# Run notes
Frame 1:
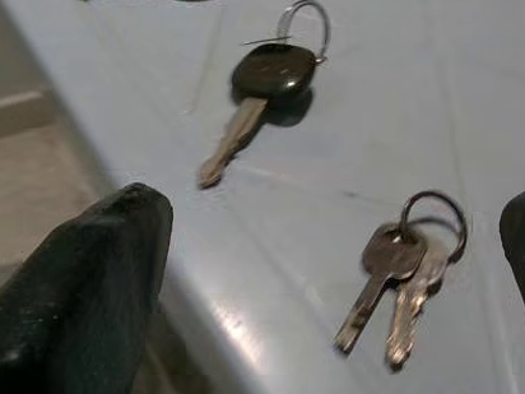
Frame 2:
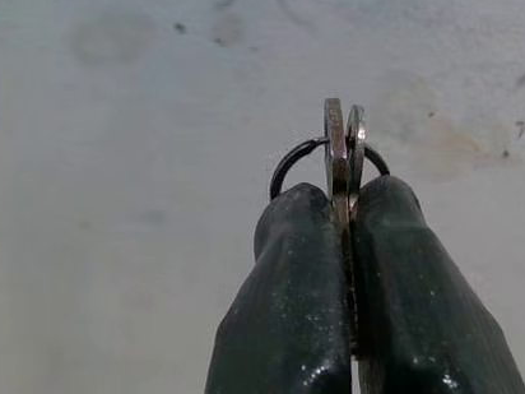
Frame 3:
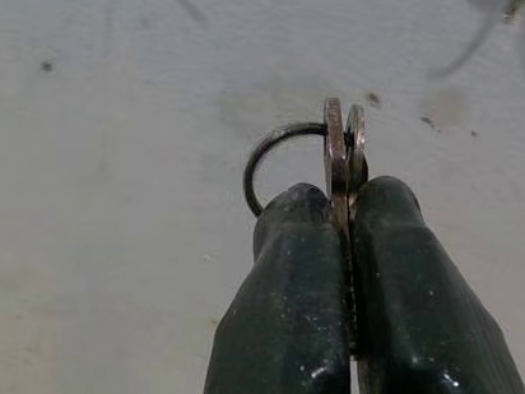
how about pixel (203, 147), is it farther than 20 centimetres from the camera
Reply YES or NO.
YES
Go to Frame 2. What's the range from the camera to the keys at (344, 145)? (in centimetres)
I'd say 9.9 centimetres.
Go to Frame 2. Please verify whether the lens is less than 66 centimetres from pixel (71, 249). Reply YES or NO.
YES
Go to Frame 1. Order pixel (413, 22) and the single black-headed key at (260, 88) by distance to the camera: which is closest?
The single black-headed key at (260, 88) is nearer.
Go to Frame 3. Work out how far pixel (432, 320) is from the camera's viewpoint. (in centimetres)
Around 6.0 centimetres.
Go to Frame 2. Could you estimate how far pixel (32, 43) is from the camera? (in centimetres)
Somewhere near 40.5 centimetres.
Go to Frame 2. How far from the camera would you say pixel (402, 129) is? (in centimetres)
36.7 centimetres from the camera.
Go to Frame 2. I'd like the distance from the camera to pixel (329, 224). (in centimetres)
That's 8.1 centimetres.
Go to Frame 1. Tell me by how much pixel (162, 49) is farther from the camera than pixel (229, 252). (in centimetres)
I'd say 6.0 centimetres.
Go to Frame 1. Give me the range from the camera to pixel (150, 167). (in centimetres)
The depth is 18.4 centimetres.
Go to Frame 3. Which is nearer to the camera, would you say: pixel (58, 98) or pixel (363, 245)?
Pixel (363, 245) is nearer.
